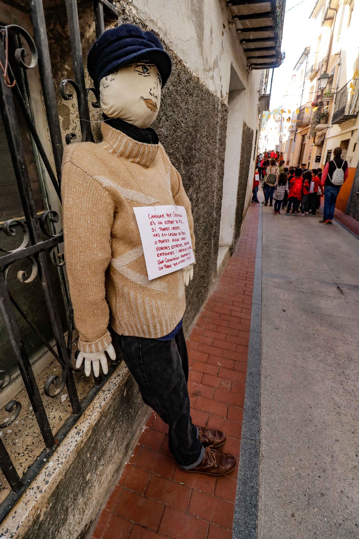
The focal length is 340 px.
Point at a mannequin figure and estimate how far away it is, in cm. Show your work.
Position in the image: (120, 241)
Opposite edges: (104, 34), (185, 467)
Apparent size = √((185 - 104)² + (467 - 34)²) = 441 px
True size ≈ 144.7 cm
Depth = focal length · true size / apparent size = 340 · 144.7 / 441 = 111.6 cm
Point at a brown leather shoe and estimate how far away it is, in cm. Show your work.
Position in the image: (215, 463)
Opposite edges: (185, 470), (235, 460)
Apparent size = √((235 - 185)² + (470 - 460)²) = 51 px
True size ≈ 25.0 cm
Depth = focal length · true size / apparent size = 340 · 25.0 / 51 = 166.7 cm
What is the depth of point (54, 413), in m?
1.28
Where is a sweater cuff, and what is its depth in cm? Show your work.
Position in the image: (95, 344)
Opposite edges: (79, 348), (111, 339)
Apparent size = √((111 - 79)² + (348 - 339)²) = 33 px
True size ≈ 11.0 cm
Depth = focal length · true size / apparent size = 340 · 11.0 / 33 = 113.3 cm
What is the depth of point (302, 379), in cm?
228.8
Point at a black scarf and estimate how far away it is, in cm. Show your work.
Position in the image: (133, 130)
Opposite edges: (102, 116), (158, 140)
Apparent size = √((158 - 102)² + (140 - 116)²) = 61 px
True size ≈ 20.1 cm
Depth = focal length · true size / apparent size = 340 · 20.1 / 61 = 112.0 cm
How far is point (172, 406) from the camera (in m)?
1.39
